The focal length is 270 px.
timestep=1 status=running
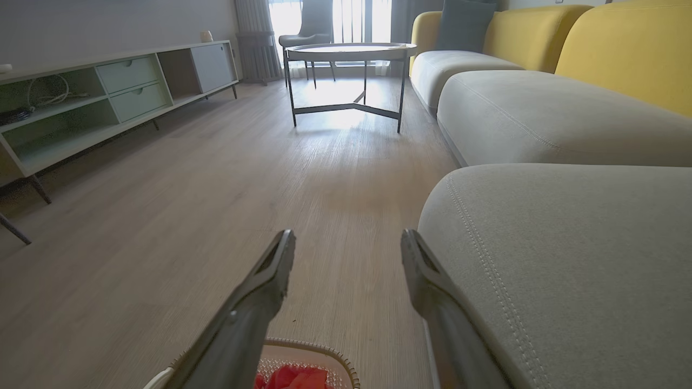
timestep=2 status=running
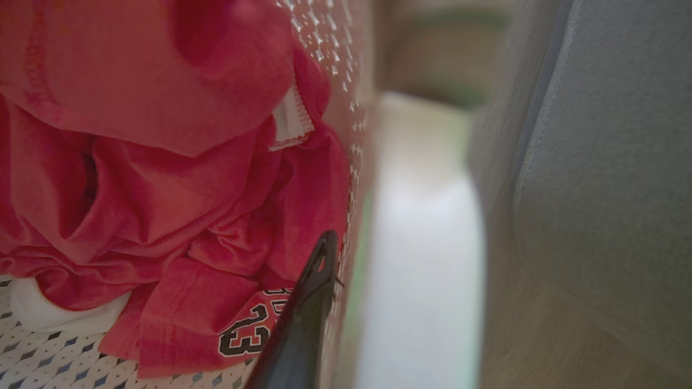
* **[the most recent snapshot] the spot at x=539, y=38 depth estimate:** 341 millimeters
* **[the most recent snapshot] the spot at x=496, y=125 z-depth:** 354 millimeters
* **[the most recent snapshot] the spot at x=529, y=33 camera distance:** 342 millimeters
